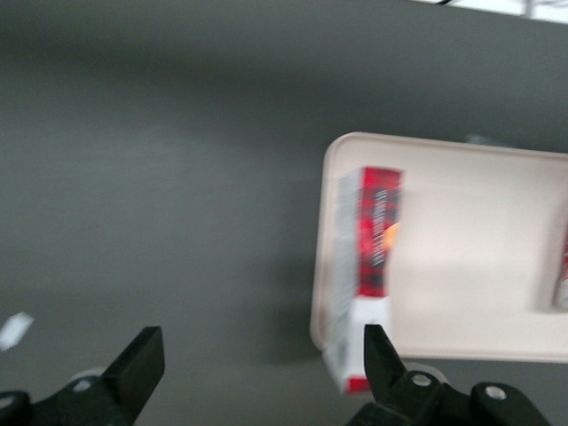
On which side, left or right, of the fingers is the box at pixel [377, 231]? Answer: From what I can see, right.
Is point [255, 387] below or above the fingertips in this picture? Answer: In the picture, point [255, 387] is below the fingertips.
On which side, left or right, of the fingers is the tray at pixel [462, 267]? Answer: From what I can see, right.
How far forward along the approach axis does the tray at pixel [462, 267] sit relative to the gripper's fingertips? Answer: Looks like 26.5cm.
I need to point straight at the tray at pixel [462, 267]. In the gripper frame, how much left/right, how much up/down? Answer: It's 23.8cm to the right and 5.6cm down.
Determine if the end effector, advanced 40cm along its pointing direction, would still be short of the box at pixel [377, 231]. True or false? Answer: False.
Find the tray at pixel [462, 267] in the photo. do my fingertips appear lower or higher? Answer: The fingertips are lower in the photo.
